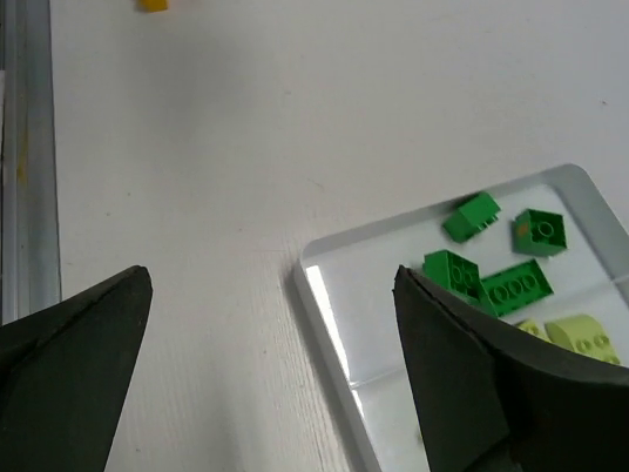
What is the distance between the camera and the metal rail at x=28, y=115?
I'd say 37.8 centimetres.
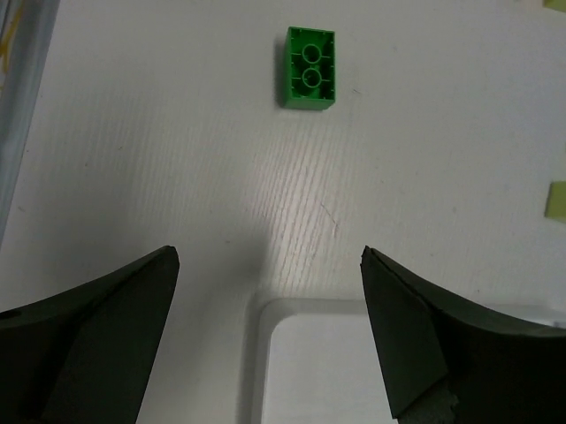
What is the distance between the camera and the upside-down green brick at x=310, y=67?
I'd say 23.2 centimetres.
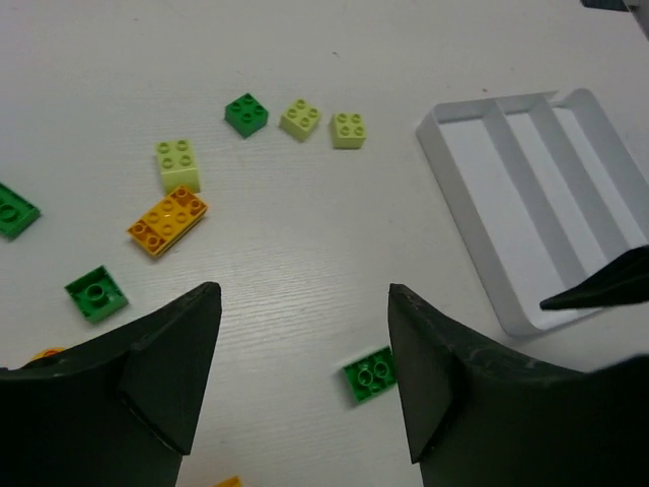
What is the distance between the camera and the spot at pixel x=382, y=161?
I'd say 44.2 centimetres.
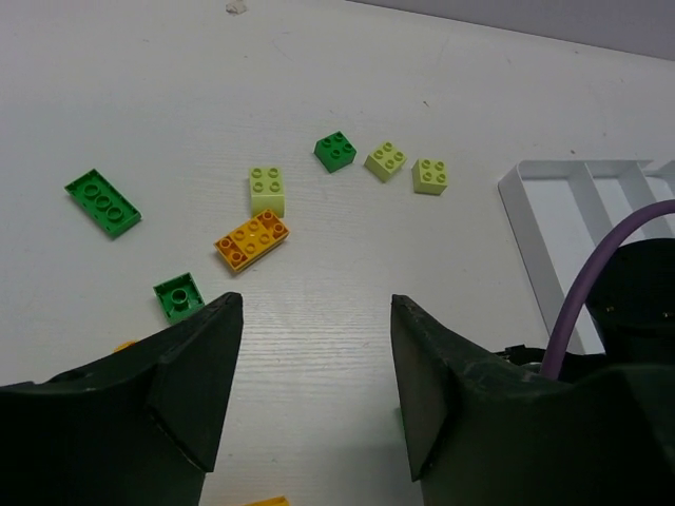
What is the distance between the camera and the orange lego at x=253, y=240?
I'd say 37.8 centimetres.
